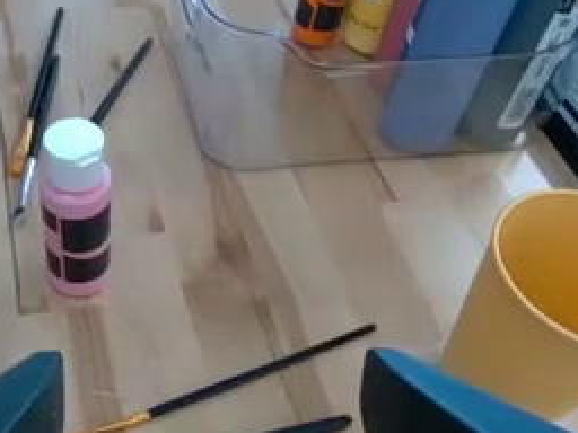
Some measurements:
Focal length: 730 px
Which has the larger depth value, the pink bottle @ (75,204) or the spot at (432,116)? The spot at (432,116)
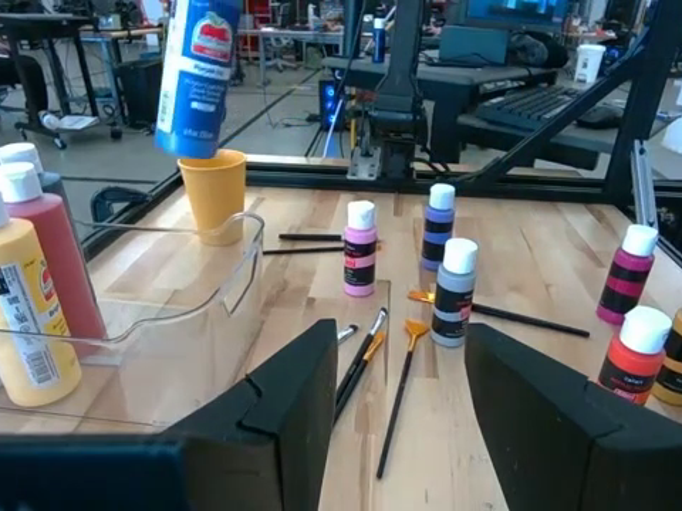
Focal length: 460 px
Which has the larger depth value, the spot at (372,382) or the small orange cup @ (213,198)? The small orange cup @ (213,198)
